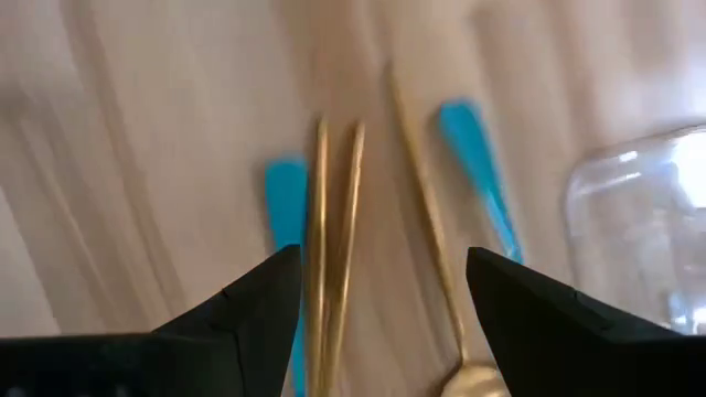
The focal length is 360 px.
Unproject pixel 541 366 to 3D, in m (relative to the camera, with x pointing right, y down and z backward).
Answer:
(0.037, 0.034, -0.072)

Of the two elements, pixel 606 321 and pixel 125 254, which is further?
pixel 125 254

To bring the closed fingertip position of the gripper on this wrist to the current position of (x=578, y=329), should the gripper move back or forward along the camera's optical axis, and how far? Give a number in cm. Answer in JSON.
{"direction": "back", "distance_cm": 4.8}

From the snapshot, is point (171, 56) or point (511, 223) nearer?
point (171, 56)

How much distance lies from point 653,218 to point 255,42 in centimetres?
23.6

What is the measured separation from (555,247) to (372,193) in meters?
0.11

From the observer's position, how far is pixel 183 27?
0.517 feet

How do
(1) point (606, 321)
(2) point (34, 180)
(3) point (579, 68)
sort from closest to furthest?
1. (1) point (606, 321)
2. (2) point (34, 180)
3. (3) point (579, 68)

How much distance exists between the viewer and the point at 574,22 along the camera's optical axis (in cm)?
18.8

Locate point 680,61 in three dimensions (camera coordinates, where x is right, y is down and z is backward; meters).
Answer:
(0.182, -0.077, -0.201)

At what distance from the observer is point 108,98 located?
154 millimetres

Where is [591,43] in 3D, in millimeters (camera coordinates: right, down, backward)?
(125, -83, -191)

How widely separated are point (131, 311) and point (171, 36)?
0.12m

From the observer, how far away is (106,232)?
15.7 cm

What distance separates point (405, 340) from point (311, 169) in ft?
0.33

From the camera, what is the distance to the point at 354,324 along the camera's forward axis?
0.583 feet

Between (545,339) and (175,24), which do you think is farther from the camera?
(175,24)

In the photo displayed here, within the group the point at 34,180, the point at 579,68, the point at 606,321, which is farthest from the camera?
the point at 579,68

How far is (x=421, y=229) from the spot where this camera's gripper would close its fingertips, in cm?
7.5

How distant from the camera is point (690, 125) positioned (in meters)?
0.20

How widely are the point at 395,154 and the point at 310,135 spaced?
0.04 metres

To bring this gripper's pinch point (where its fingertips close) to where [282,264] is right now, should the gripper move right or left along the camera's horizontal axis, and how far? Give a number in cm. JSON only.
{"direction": "left", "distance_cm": 3.0}

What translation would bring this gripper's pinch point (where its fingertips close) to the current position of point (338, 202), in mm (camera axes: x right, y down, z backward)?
(-21, -16, -64)

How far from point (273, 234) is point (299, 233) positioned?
0.49 inches

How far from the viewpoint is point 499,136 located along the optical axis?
185 mm

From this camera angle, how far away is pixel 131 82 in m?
0.15

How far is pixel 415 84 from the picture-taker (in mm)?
176
